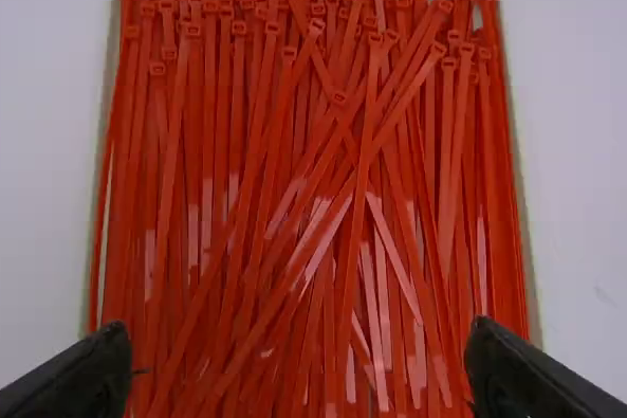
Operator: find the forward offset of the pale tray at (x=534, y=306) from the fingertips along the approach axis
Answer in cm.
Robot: 12.2 centimeters
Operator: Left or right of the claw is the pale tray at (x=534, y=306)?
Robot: Right
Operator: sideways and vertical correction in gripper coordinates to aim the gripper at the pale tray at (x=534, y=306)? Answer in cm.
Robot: Right: 14.3 centimeters / down: 9.9 centimeters
